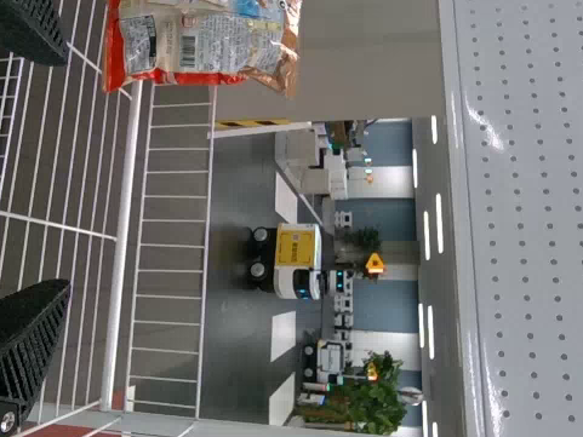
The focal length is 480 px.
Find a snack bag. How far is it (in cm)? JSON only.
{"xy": [192, 18], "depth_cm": 48.4}
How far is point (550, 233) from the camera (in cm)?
43.1
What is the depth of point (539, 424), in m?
0.397
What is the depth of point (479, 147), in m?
0.462
